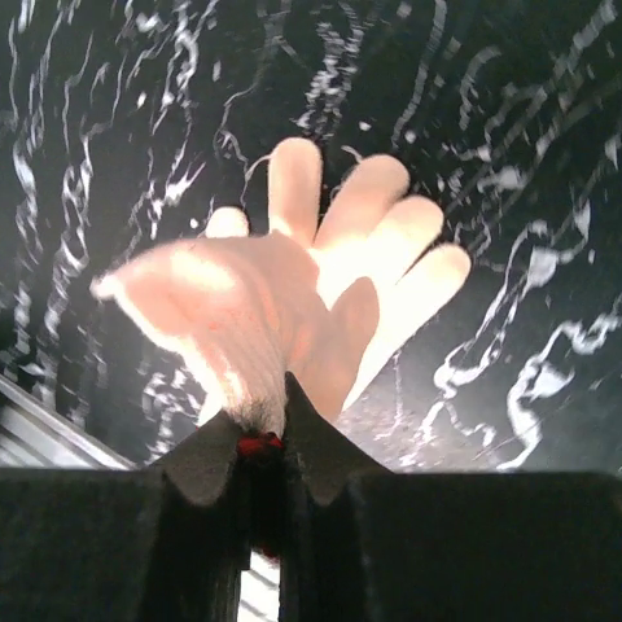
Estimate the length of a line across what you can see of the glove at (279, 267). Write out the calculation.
Physical size ≈ 13.8 cm
Edges: (229, 207), (372, 379)
Size in the image = sqrt((372 - 229)^2 + (379 - 207)^2) = 224 px
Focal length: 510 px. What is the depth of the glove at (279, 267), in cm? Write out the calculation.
Depth = focal length * physical size / size in the image = 510 * 13.8 / 224 = 31.4 cm
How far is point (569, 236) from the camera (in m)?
0.255
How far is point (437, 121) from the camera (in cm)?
27.0
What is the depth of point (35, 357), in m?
0.420
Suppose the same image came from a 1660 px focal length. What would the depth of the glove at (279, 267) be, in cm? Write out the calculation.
Depth = focal length * physical size / size in the image = 1660 * 13.8 / 224 = 102.3 cm
